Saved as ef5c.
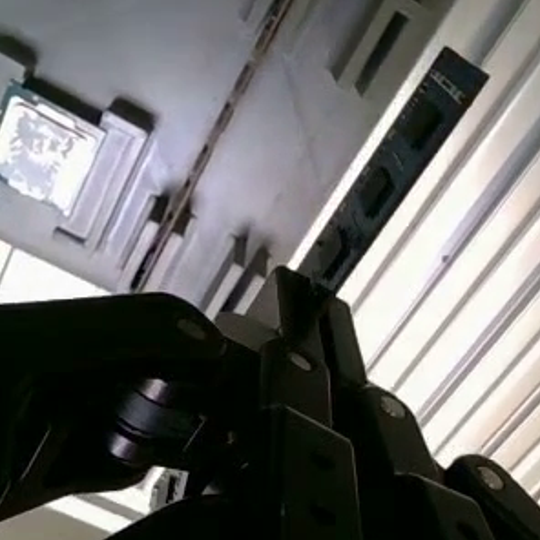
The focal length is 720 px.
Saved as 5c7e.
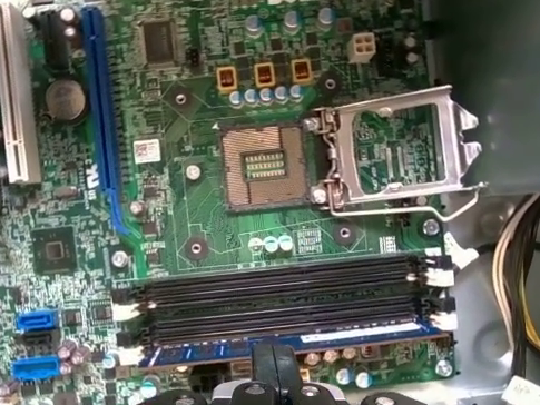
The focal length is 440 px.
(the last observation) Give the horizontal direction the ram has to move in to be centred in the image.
Left.

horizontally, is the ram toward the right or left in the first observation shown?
Right.

